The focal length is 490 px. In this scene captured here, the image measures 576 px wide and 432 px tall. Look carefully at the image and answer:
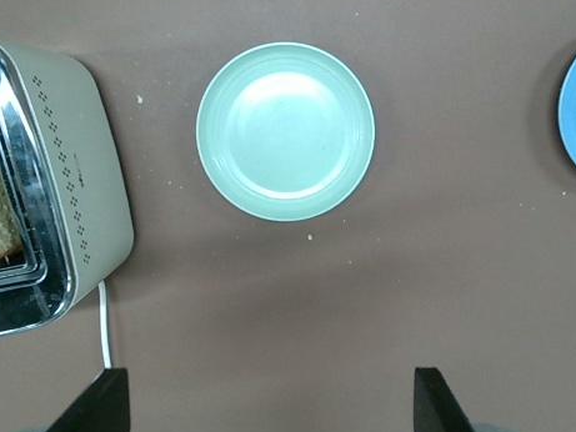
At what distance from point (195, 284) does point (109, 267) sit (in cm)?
12.0

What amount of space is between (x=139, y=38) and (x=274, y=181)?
0.222 m

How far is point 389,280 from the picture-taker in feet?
1.959

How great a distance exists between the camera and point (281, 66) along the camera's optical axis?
21.02 inches

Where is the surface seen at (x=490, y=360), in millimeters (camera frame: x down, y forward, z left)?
(185, 619, -260)

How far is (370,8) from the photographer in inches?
20.87

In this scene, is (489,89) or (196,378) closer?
(489,89)

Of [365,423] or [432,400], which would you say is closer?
[432,400]

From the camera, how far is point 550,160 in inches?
22.16

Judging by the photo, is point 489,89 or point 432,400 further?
point 489,89

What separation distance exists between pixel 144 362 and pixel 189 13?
1.399 ft

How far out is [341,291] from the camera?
0.601 metres

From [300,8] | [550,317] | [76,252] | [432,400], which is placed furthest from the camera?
[550,317]

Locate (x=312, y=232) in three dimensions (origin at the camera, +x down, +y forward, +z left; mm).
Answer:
(20, 585, -30)

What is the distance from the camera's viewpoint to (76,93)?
476 millimetres

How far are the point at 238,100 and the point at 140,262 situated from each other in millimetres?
229

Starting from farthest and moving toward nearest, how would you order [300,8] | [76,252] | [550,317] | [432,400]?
[550,317]
[300,8]
[76,252]
[432,400]

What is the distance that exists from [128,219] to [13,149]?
0.604 feet

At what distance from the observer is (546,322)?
60.7 centimetres

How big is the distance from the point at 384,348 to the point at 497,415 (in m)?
0.181

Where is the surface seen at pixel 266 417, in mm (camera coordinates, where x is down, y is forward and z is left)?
(261, 637, 27)

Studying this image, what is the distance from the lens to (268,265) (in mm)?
594

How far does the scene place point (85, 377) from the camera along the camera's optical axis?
2.048 feet
